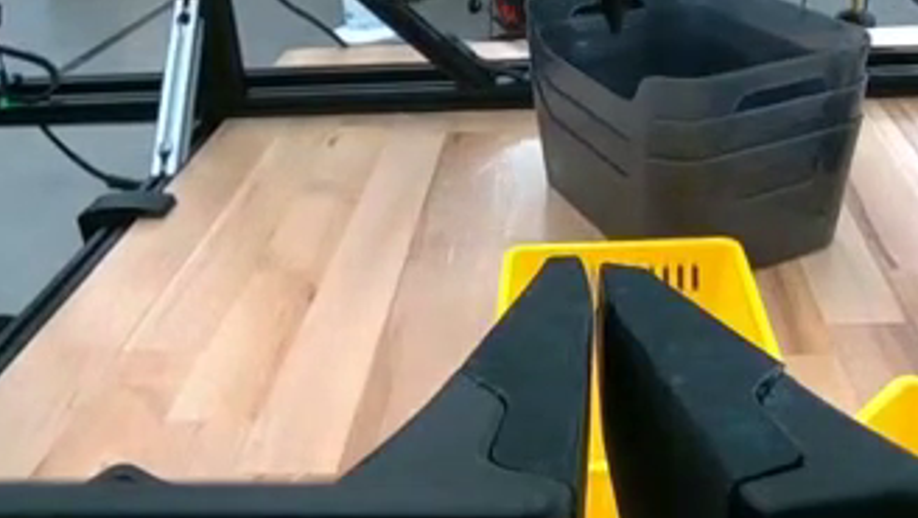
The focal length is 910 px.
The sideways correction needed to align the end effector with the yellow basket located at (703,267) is 8 cm to the right.
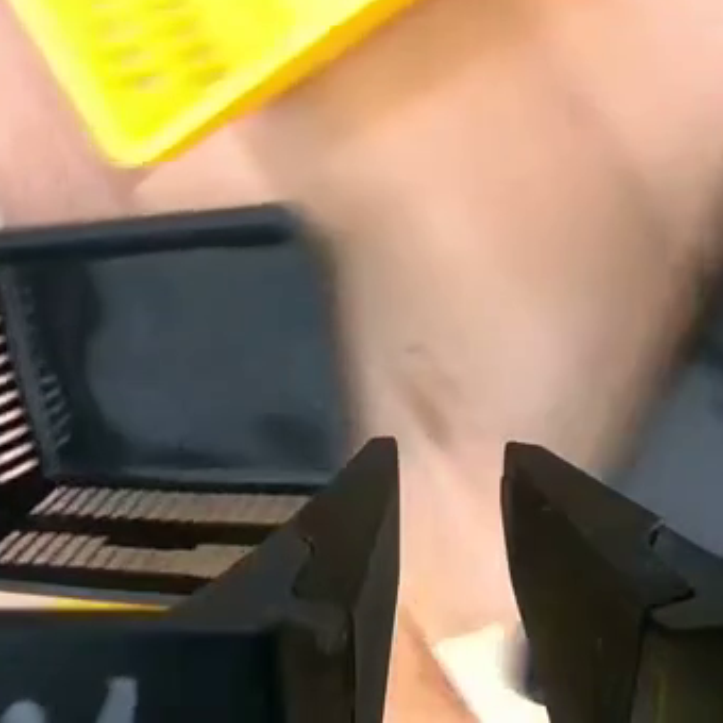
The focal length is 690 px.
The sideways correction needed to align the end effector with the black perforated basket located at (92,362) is 12 cm to the left.
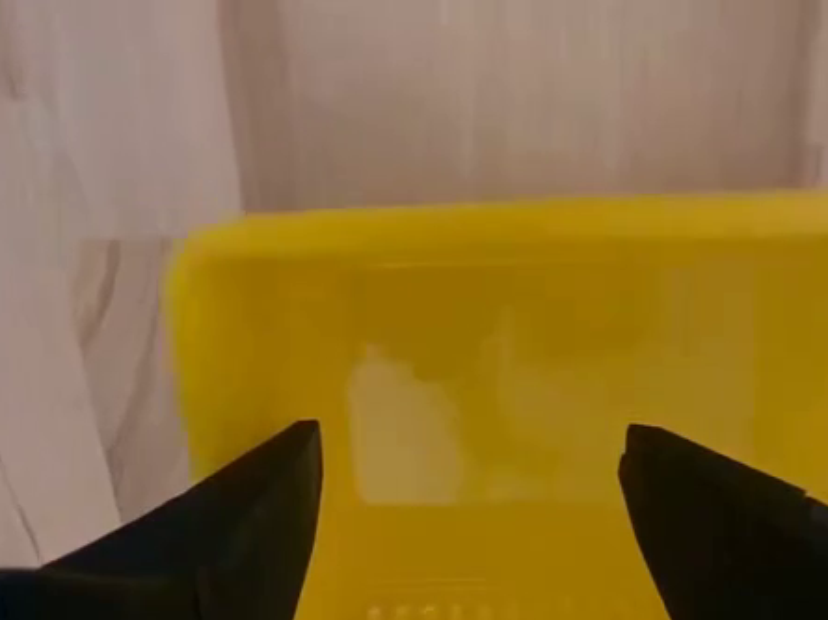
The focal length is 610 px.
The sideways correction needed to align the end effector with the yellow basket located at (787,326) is 8 cm to the right.
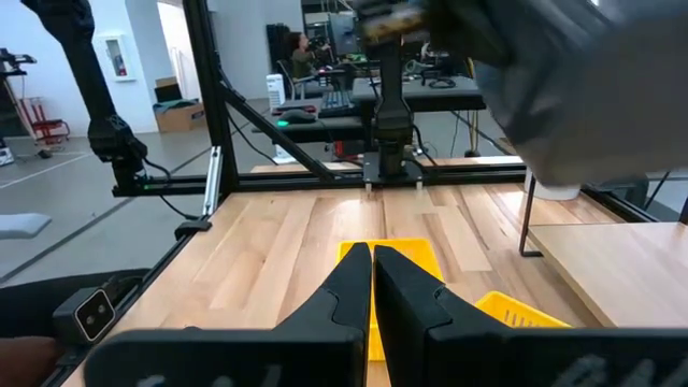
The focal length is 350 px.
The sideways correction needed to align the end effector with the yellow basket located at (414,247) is 10 cm to the right.
